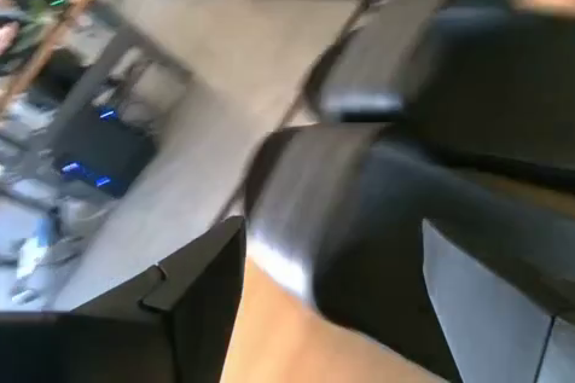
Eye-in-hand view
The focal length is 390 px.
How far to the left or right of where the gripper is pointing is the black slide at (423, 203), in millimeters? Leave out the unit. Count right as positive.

45

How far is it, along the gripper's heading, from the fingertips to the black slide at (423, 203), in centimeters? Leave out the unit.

6.9

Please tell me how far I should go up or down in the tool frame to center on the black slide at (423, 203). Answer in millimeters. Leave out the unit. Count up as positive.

-22

